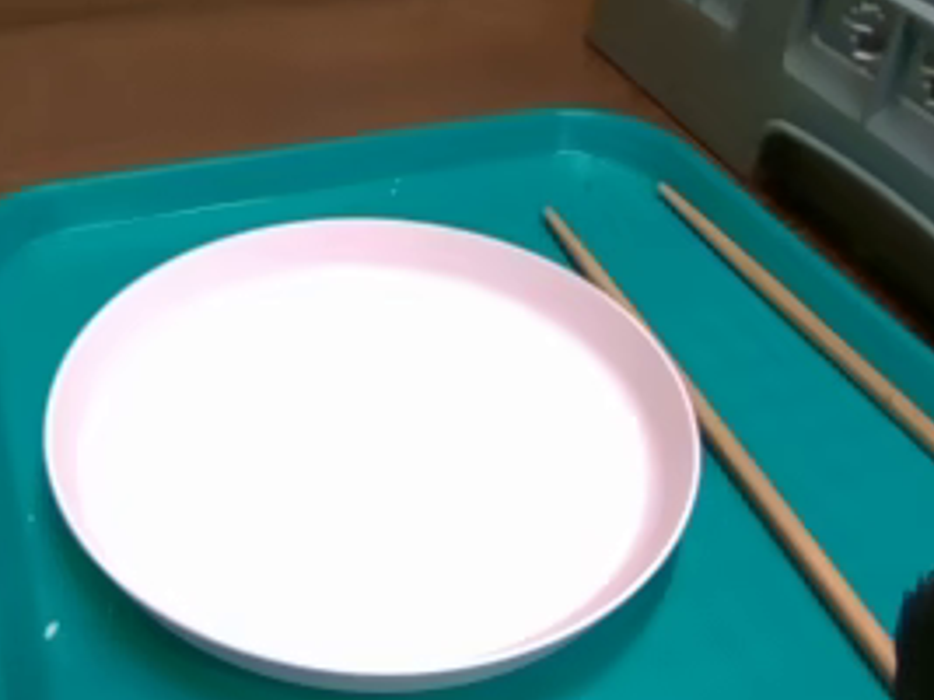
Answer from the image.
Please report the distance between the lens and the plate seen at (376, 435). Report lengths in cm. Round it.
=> I'd estimate 34 cm.
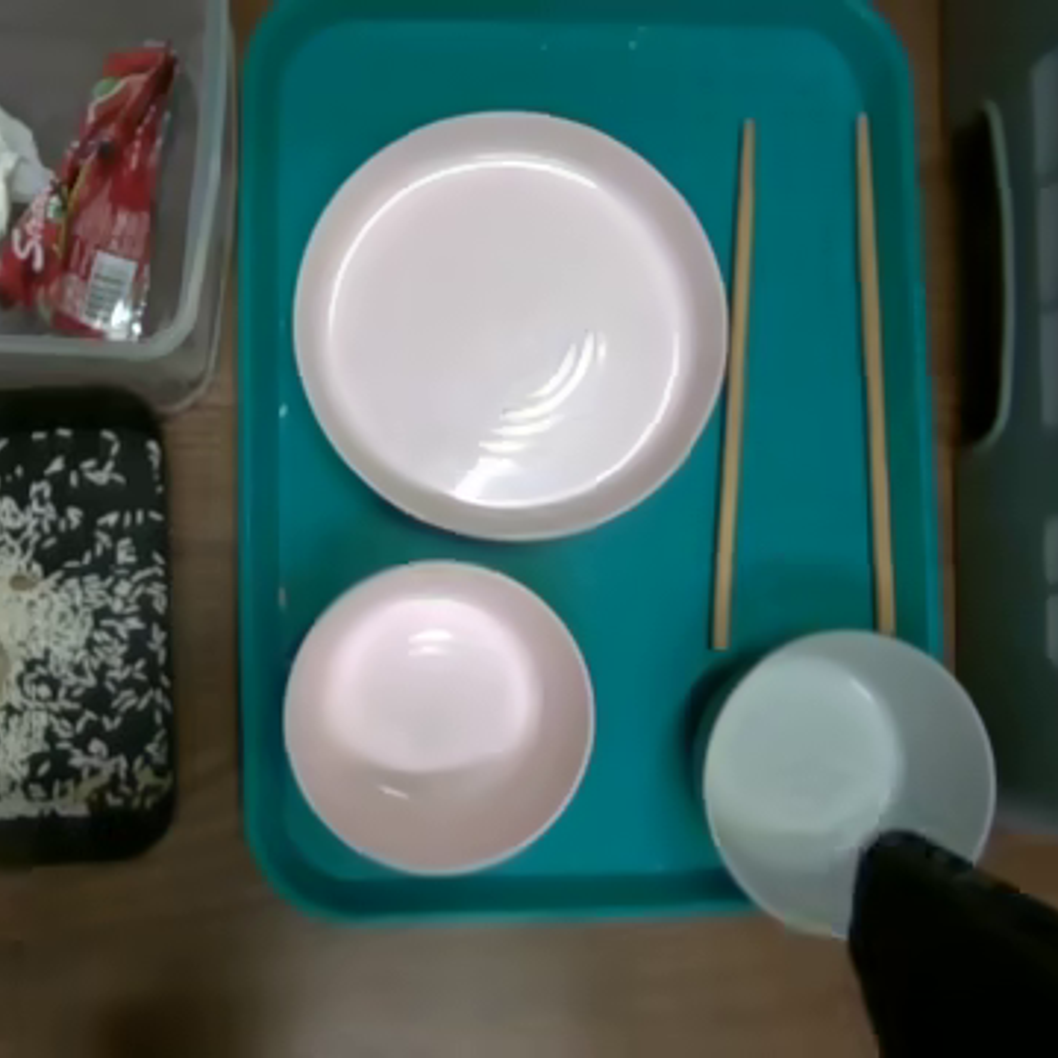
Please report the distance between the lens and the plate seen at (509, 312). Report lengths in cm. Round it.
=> I'd estimate 42 cm.
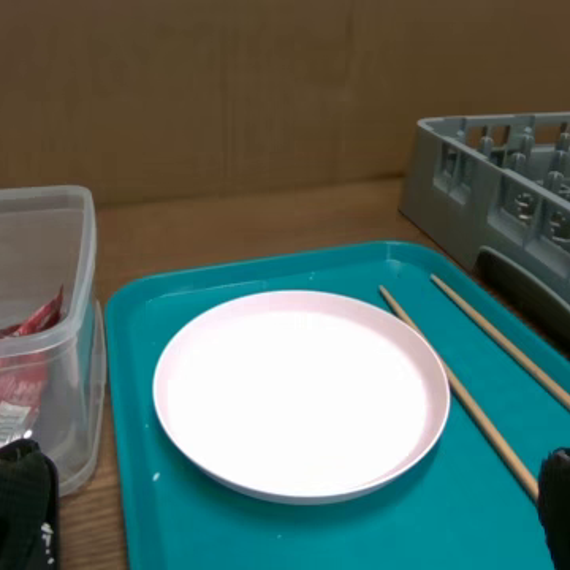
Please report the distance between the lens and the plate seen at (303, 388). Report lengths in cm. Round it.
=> I'd estimate 34 cm.
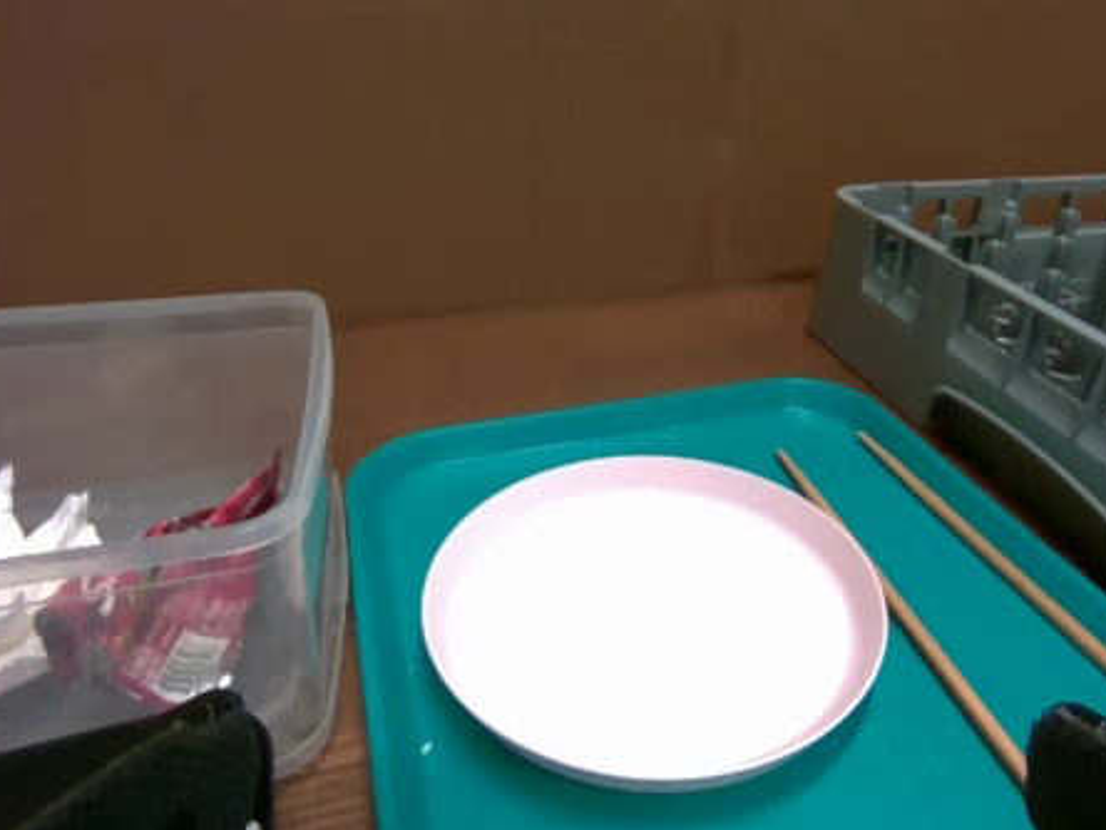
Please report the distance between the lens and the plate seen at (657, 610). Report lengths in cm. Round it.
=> I'd estimate 34 cm.
